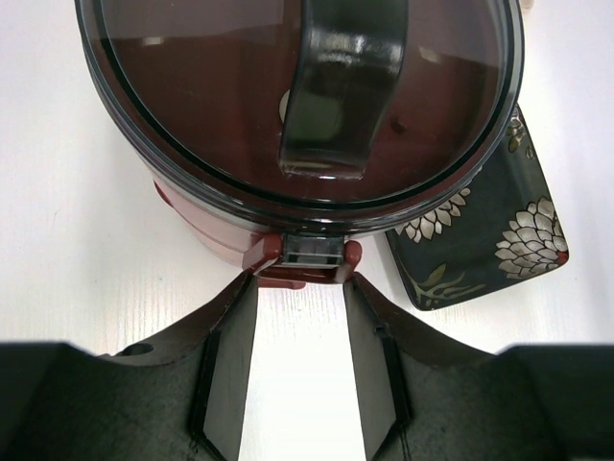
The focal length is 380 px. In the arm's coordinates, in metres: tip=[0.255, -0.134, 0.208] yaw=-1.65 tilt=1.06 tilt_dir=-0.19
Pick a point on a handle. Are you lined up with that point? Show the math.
Handle: at (352, 42)
Spot straight below the gripper: (303, 282)
Gap right in the picture ≈ -0.006 m, ignoring height (the point only appears right of the landing spot because of the viewpoint)
Gap up in the picture ≈ 0.047 m
Picture right, in the arm's axes = (cos(yaw), sin(yaw)) = (cos(-1.65), sin(-1.65)) = (-0.079, -0.997)
Picture up, in the arm's axes = (-sin(yaw), cos(yaw)) = (0.997, -0.079)
Move = gap right × picture right + gap up × picture up = -0.006 × (-0.079, -0.997) + 0.047 × (0.997, -0.079) = (0.047, 0.002) m
New position = tip + move = (0.255, -0.134) + (0.047, 0.002) = (0.302, -0.132) m
Distance to move = √(0.047² + 0.002²) = 0.047 m
Lined up (within 0.02 m)? 0.047 ≥ 0.02, so no
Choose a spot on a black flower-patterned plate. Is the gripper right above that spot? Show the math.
Black flower-patterned plate: at (493, 237)
Spot straight below the gripper: (303, 282)
Gap right in the picture ≈ 0.239 m
Gap up in the picture ≈ 0.061 m
Picture right, in the arm's axes = (cos(yaw), sin(yaw)) = (cos(-1.65), sin(-1.65)) = (-0.079, -0.997)
Picture up, in the arm's axes = (-sin(yaw), cos(yaw)) = (0.997, -0.079)
Move = gap right × picture right + gap up × picture up = 0.239 × (-0.079, -0.997) + 0.061 × (0.997, -0.079) = (0.042, -0.243) m
New position = tip + move = (0.255, -0.134) + (0.042, -0.243) = (0.297, -0.377) m
Distance to move = √(0.042² + (-0.243)²) = 0.247 m
Lined up (within 0.02 m)? 0.247 ≥ 0.02, so no
